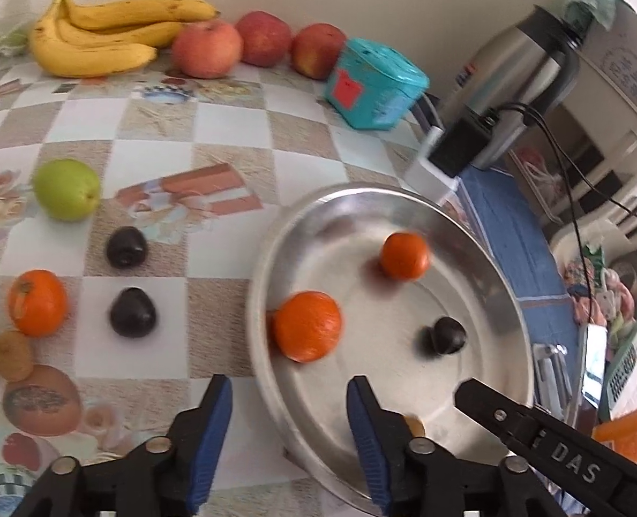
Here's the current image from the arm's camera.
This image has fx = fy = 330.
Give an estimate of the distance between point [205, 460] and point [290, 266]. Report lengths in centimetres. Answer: Roughly 14.0 centimetres.
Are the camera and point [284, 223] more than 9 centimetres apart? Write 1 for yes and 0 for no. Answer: 1
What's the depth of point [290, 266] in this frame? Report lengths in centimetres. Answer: Roughly 20.2 centimetres from the viewpoint.
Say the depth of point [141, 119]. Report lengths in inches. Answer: Roughly 9.3 inches.
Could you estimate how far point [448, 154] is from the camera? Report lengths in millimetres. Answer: Close to 295 millimetres.
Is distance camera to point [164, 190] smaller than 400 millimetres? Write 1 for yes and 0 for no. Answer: 1
